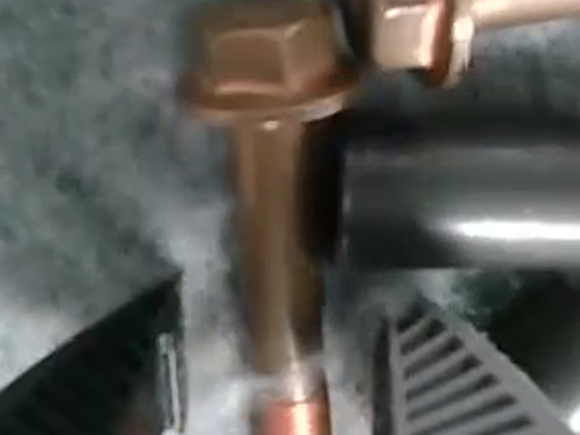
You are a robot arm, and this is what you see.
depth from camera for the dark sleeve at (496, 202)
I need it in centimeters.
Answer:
roughly 10.5 cm
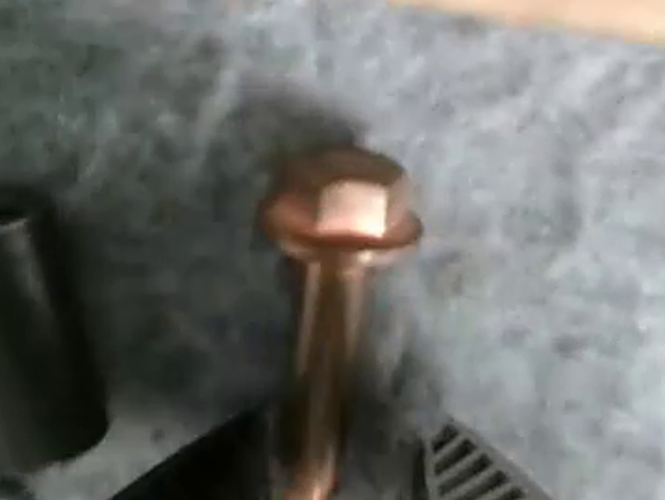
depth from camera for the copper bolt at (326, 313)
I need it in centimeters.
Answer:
roughly 10.9 cm
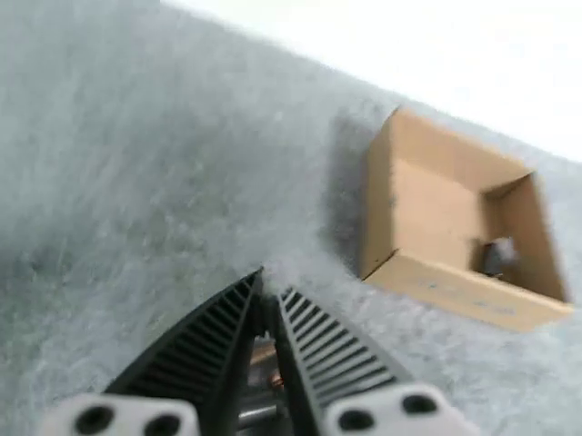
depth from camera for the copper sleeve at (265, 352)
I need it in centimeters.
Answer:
roughly 25.1 cm
